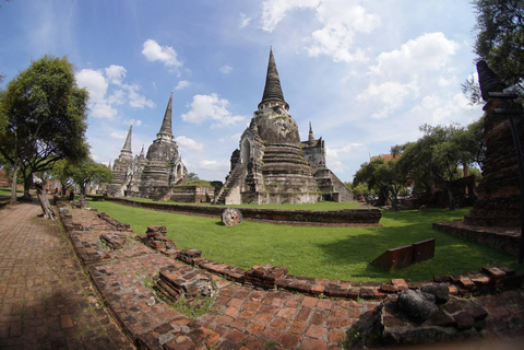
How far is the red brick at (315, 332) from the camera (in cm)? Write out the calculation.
Opposite edges: (307, 329), (326, 335)
True span ≈ 21.0 cm
Span in the image = √((326 − 307)² + (335 − 329)²) = 20 px
Focal length ≈ 230 px
Depth = focal length × true span / span in the image = 230 × 21.0 / 20 = 241.5 cm
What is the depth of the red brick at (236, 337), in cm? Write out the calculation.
Opposite edges: (227, 333), (244, 340)
True span ≈ 20.5 cm
Span in the image = √((244 − 227)² + (340 − 333)²) = 18 px
Depth = focal length × true span / span in the image = 230 × 20.5 / 18 = 261.9 cm
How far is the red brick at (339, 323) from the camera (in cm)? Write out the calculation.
Opposite edges: (326, 322), (351, 323)
True span ≈ 28.5 cm
Span in the image = √((351 − 326)² + (323 − 322)²) = 25 px
Depth = focal length × true span / span in the image = 230 × 28.5 / 25 = 262.2 cm
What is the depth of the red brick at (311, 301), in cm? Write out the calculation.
Opposite edges: (302, 300), (317, 303)
True span ≈ 19.0 cm
Span in the image = √((317 − 302)² + (303 − 300)²) = 15 px
Depth = focal length × true span / span in the image = 230 × 19.0 / 15 = 291.3 cm
